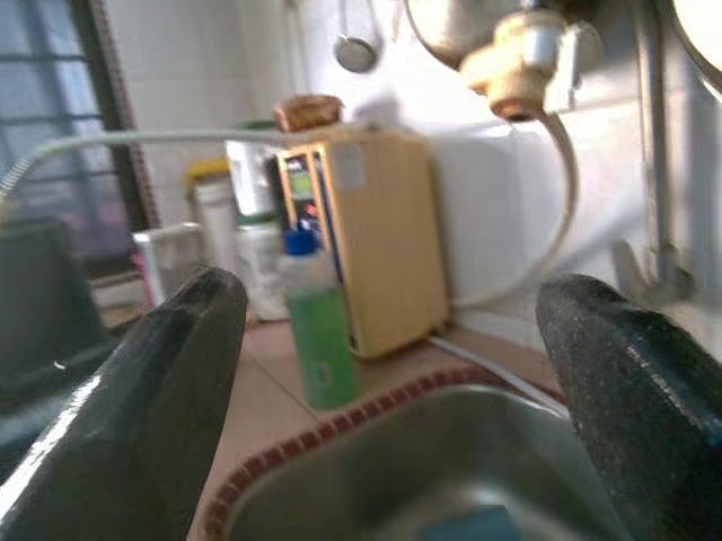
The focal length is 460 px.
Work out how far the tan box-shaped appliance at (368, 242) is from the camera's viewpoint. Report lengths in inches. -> 21.6 in
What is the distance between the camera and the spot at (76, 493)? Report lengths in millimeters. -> 52 mm
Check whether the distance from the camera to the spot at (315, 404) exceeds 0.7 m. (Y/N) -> N
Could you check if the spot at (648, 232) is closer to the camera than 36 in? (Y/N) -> Y
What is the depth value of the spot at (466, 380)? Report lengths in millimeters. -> 526 mm
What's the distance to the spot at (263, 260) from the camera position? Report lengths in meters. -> 0.805 m
